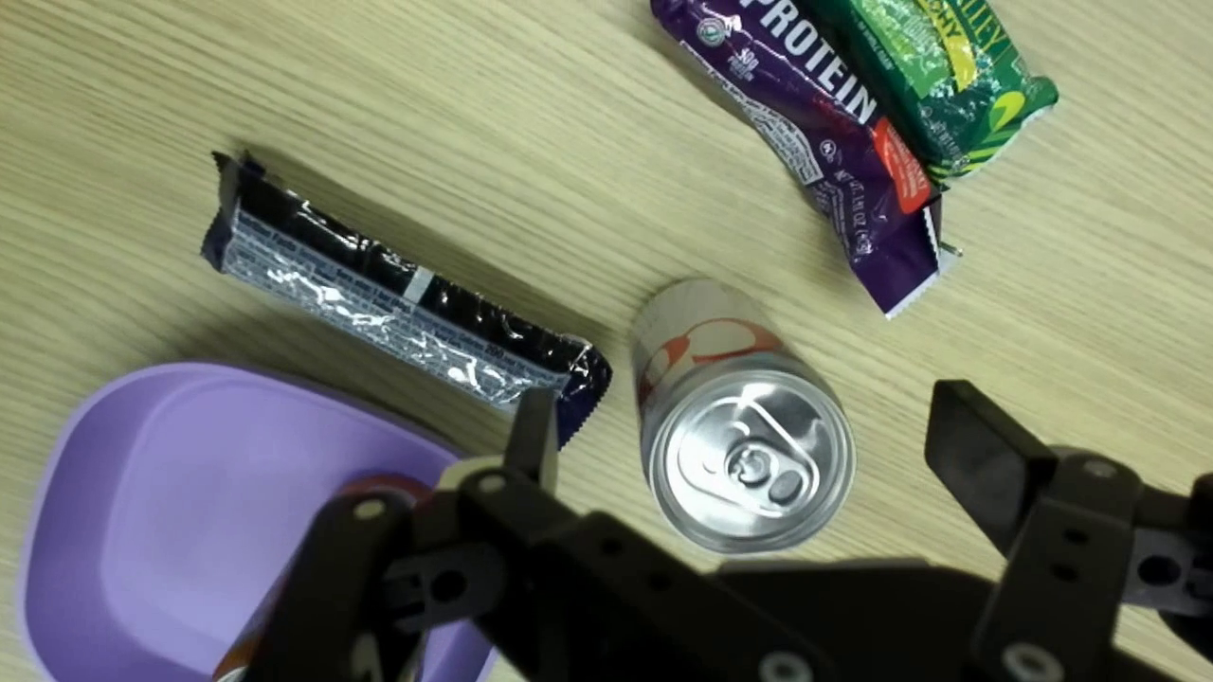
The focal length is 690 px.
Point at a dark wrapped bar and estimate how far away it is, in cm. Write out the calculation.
Pixel: (399, 317)
Edge pixels: (219, 203), (590, 412)
Span in the image = sqrt((590 - 219)^2 + (412 - 203)^2) = 426 px
Real span ≈ 15.6 cm
Depth = focal length * real span / span in the image = 690 * 15.6 / 426 = 25.3 cm
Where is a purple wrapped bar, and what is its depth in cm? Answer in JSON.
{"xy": [815, 133], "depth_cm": 23.9}
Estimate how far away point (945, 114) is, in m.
0.234
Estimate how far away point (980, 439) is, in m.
0.134
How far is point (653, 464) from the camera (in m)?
0.183
